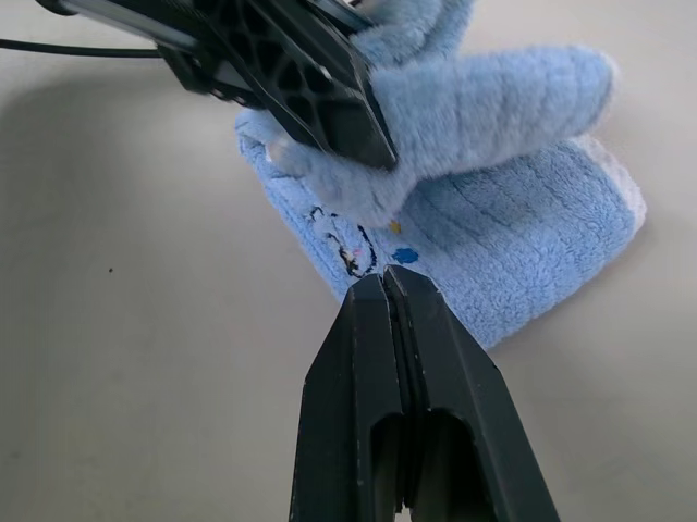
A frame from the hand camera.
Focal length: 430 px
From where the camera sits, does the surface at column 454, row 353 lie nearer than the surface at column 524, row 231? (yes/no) yes
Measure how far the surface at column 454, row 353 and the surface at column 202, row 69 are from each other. about 112 millimetres
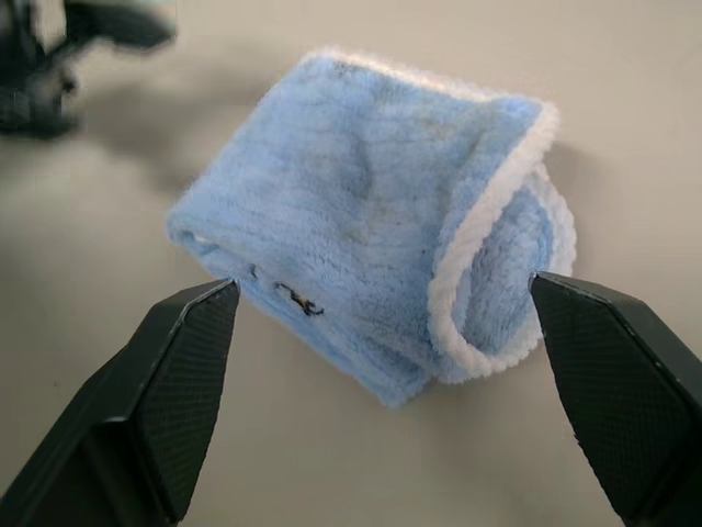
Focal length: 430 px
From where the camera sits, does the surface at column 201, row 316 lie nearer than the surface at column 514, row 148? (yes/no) yes
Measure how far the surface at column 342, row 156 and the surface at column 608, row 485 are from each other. about 151 millimetres
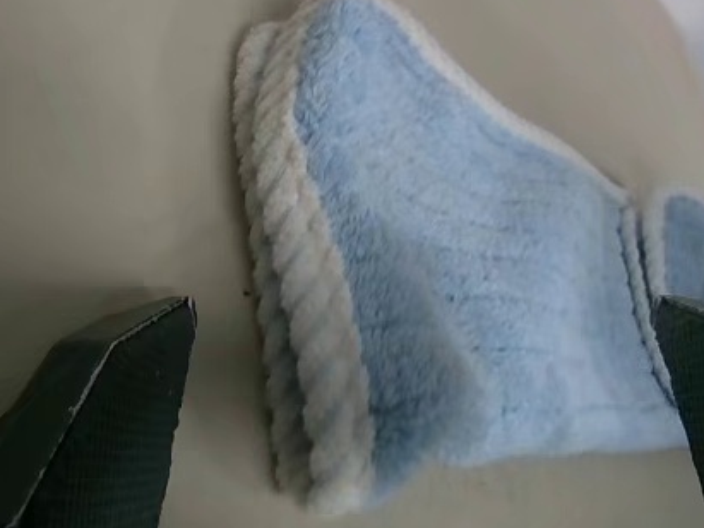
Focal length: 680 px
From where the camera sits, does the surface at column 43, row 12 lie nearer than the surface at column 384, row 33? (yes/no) yes
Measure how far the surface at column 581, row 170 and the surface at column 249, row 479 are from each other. about 175 millimetres
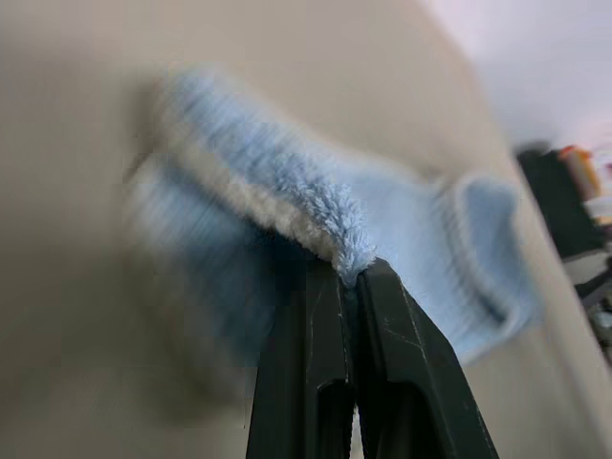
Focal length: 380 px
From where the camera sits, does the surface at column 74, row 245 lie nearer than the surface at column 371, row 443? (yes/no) no
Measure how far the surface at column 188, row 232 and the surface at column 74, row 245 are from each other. about 28 millimetres
